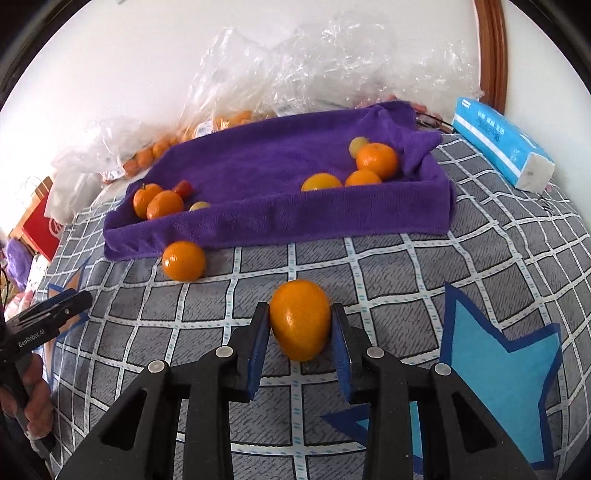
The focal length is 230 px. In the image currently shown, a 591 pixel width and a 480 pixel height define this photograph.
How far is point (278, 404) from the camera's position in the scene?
9.6 centimetres

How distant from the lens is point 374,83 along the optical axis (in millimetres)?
261

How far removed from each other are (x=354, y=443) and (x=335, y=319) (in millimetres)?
63

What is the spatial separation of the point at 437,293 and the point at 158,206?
24.4 cm

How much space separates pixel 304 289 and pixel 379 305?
4.9 cm

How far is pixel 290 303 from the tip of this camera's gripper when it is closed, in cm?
2.8

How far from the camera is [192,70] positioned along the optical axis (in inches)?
13.05

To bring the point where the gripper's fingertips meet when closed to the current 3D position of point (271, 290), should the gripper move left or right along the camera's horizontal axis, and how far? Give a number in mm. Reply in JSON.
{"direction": "left", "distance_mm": 19}

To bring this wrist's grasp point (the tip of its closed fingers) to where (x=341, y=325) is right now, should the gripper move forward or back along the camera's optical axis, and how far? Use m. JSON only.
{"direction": "back", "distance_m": 0.034}

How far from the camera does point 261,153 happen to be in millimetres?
279

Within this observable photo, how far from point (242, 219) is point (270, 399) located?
11.9 cm

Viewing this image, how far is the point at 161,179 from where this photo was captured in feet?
0.865

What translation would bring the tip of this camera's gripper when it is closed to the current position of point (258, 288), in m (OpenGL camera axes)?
(-0.029, 0.012, -0.019)

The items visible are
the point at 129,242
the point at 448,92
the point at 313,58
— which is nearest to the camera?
the point at 129,242

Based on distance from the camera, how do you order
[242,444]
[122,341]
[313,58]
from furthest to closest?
[313,58], [122,341], [242,444]

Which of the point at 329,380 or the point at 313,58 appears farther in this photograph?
the point at 313,58

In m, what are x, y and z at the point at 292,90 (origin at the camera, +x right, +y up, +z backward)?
(-0.012, 0.251, -0.290)

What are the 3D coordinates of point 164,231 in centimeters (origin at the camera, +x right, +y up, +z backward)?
(-11.3, 1.7, -16.6)

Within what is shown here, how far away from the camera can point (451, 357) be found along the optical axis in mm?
95

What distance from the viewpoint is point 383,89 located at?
0.874 ft

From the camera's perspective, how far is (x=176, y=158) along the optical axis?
290 millimetres

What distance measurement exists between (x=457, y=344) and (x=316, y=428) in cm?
8.9

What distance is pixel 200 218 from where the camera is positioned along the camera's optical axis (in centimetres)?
16.0

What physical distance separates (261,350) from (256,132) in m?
0.299

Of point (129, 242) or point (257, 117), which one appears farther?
point (257, 117)

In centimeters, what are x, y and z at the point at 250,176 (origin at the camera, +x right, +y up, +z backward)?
(-5.5, 8.4, -24.1)

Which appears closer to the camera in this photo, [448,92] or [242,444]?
[242,444]
